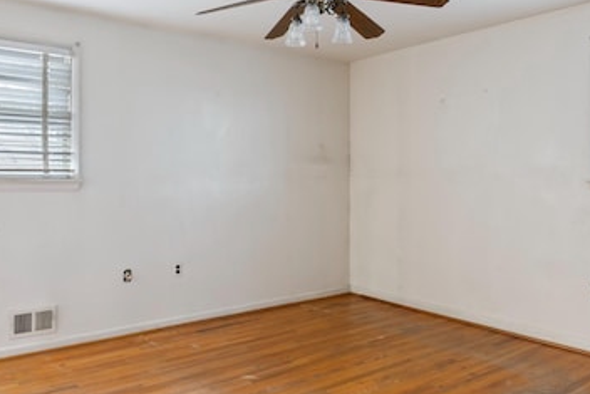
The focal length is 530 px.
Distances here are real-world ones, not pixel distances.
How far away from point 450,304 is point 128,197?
2923 millimetres

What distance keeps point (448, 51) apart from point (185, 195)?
2.64 m

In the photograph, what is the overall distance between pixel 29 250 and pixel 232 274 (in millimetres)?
1755

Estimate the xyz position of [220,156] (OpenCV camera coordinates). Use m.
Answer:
(-0.68, -0.37, 4.78)

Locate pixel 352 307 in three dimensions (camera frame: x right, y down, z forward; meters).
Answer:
(0.55, 1.05, 5.14)

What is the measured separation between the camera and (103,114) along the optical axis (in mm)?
4079

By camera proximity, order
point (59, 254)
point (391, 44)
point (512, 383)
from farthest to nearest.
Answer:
point (391, 44) > point (59, 254) > point (512, 383)

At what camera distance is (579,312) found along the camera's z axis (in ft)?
12.8

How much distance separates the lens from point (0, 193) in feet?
12.0

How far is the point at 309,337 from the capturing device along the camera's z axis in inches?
165

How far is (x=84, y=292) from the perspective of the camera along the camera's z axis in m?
4.04

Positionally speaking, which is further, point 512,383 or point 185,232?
point 185,232

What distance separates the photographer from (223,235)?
482 centimetres

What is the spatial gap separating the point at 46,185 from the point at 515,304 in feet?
12.2

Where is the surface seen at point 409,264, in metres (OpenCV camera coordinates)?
(1.10, 0.64, 5.15)

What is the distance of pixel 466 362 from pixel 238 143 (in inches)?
104

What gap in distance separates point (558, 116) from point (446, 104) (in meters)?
1.01

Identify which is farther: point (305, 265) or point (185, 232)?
point (305, 265)

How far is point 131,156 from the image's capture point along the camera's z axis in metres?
4.25

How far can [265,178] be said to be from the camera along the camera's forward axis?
5.10 m

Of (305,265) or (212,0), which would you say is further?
(305,265)

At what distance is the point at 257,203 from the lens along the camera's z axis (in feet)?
16.6

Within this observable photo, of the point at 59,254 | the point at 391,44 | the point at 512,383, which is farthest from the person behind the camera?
the point at 391,44
